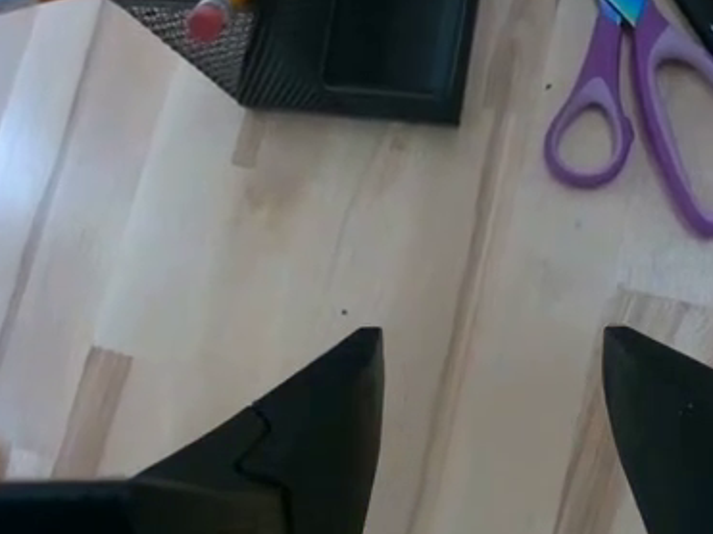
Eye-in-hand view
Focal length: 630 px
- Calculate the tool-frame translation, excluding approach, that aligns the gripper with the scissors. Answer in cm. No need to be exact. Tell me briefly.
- 8cm to the right and 5cm up, then it's aligned.
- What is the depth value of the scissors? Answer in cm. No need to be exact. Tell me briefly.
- Looks like 26cm.
